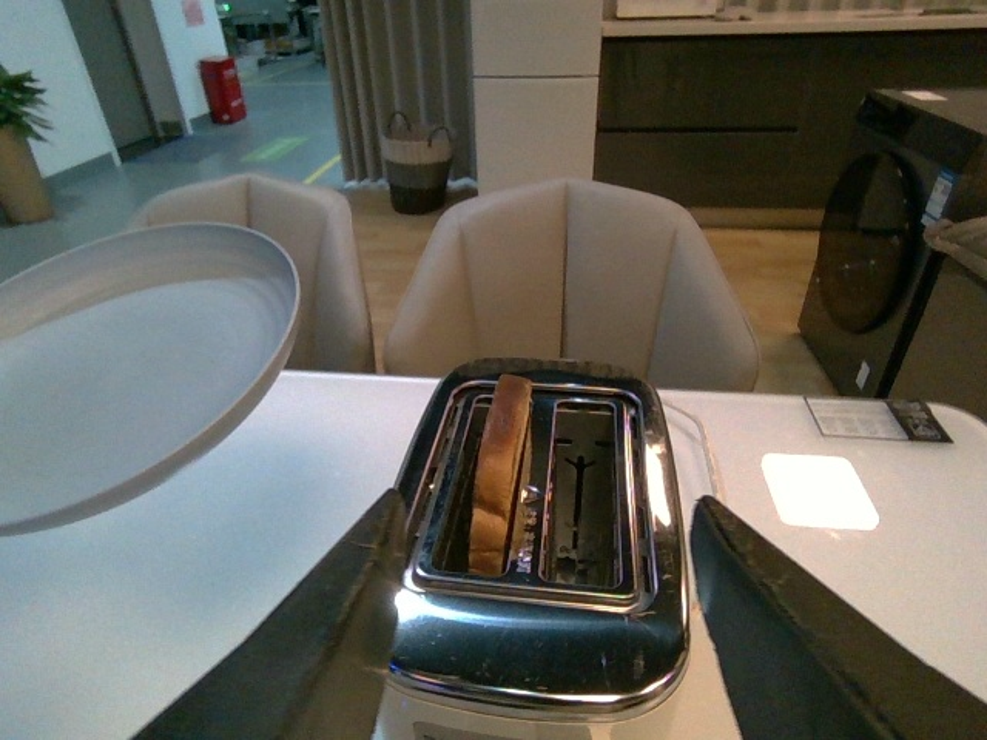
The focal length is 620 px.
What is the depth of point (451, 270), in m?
0.85
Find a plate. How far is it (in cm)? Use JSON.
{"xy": [124, 370], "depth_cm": 32.5}
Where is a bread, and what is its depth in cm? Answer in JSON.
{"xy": [503, 464], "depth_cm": 30.8}
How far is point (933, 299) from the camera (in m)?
1.55
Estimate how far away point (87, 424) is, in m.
0.30
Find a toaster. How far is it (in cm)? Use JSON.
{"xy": [540, 618], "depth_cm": 26.7}
